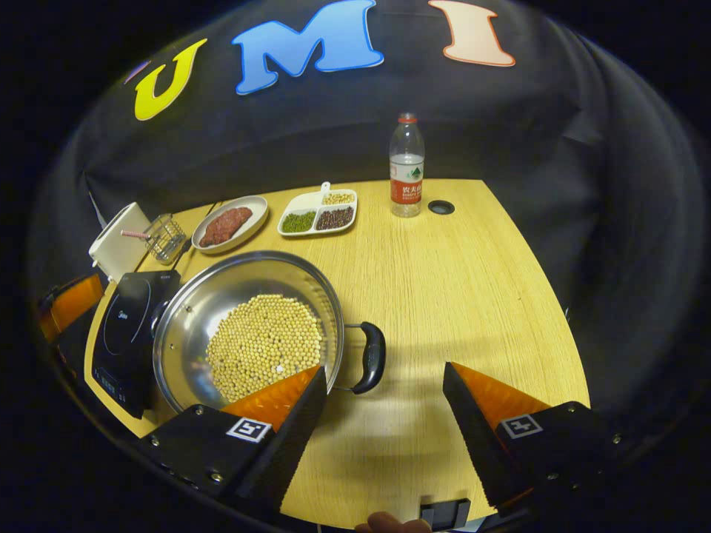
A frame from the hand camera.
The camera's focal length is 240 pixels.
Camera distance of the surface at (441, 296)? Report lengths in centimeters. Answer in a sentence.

The surface at (441, 296) sits 30.3 cm from the camera.

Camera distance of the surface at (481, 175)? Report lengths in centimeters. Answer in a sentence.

The surface at (481, 175) sits 51.0 cm from the camera.

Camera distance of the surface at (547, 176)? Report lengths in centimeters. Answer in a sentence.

The surface at (547, 176) sits 42.0 cm from the camera.

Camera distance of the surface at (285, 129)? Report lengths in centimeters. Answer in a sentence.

The surface at (285, 129) sits 46.0 cm from the camera.

